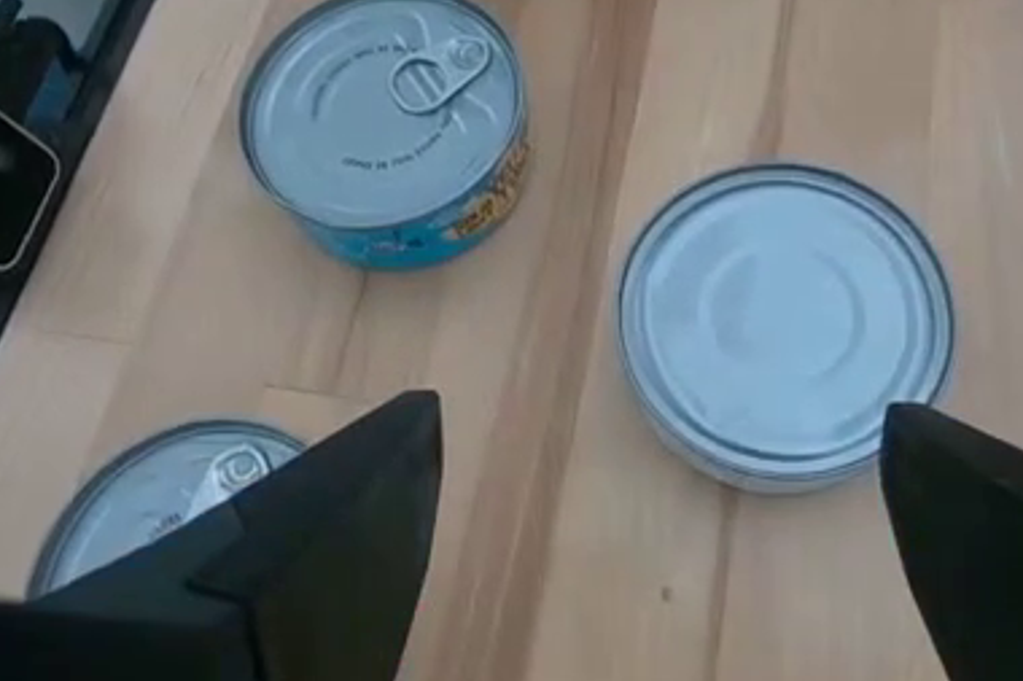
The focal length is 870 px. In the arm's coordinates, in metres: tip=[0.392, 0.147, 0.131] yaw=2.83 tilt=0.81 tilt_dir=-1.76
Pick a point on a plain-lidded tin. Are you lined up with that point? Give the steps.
Plain-lidded tin: at (784, 321)
Spot straight below the gripper: (694, 571)
Offset right in the picture ≈ 0.027 m
Offset up in the picture ≈ 0.057 m
Picture right, in the arm's axes = (cos(yaw), sin(yaw)) = (cos(2.83), sin(2.83)) = (-0.952, 0.307)
Picture up, in the arm's axes = (-sin(yaw), cos(yaw)) = (-0.307, -0.952)
Move = offset right * picture right + offset up * picture up = 0.027 * (-0.952, 0.307) + 0.057 * (-0.307, -0.952) = (-0.043, -0.046) m
Goal = tip + move = (0.392, 0.147) + (-0.043, -0.046) = (0.349, 0.101) m
Length of the move = sqrt((-0.043)^2 + (-0.046)^2) = 0.063 m
Lined up (within 0.02 m)? 0.063 >= 0.02, so no
